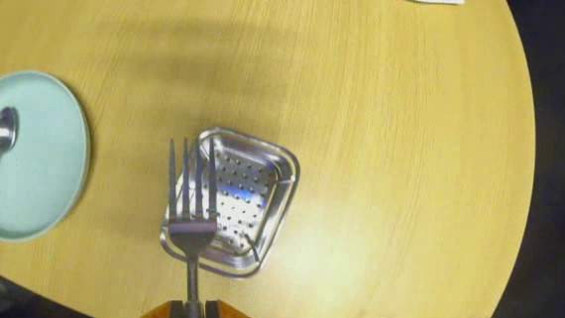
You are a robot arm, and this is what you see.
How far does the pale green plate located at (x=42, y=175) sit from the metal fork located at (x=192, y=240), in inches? 9.9in
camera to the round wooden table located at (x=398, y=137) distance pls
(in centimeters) 33.2cm
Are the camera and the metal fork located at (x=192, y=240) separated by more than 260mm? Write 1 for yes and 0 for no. 0
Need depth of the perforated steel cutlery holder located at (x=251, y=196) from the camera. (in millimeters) 295mm
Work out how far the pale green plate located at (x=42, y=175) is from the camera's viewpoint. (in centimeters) 27.9cm
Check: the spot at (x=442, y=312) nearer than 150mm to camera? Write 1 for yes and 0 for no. 0
